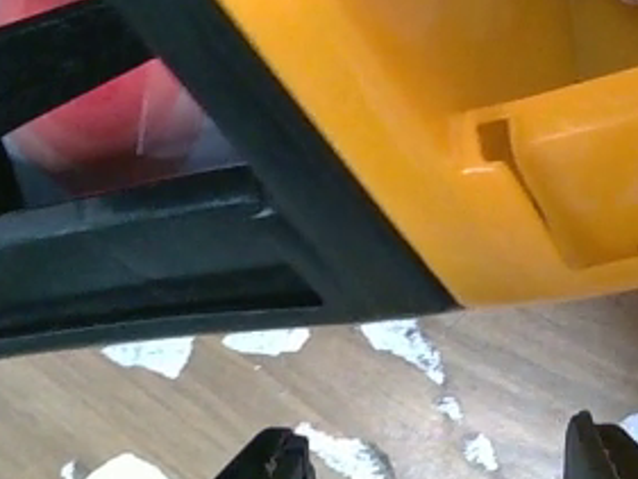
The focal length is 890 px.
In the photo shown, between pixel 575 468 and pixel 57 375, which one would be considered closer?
pixel 575 468

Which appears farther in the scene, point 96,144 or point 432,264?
point 96,144

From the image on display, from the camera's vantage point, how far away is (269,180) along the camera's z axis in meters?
0.086

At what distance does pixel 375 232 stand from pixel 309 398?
7.3 centimetres

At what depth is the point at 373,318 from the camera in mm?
101

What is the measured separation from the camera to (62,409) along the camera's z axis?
0.191 m

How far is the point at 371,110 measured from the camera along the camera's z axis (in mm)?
74

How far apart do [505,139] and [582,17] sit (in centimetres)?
4.7

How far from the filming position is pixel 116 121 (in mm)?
156

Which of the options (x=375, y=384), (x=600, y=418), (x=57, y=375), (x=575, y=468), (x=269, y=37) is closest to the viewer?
(x=269, y=37)

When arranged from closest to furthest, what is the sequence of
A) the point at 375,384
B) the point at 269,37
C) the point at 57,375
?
the point at 269,37
the point at 375,384
the point at 57,375

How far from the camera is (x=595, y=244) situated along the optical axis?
8.3 cm

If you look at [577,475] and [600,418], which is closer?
[577,475]

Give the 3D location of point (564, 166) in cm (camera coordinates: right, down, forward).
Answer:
(2.2, -0.6, 7.7)

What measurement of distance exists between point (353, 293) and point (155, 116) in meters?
0.067

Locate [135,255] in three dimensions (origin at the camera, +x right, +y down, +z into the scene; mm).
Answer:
(-21, 2, 108)

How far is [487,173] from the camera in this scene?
0.078 meters

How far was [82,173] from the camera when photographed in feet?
0.540

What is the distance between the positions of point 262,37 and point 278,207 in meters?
0.024

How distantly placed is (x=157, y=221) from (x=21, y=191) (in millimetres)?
82

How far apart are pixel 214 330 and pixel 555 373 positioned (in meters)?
0.051

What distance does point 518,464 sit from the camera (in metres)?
0.134

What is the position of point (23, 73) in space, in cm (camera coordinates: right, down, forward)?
(-3.6, -2.1, 11.4)
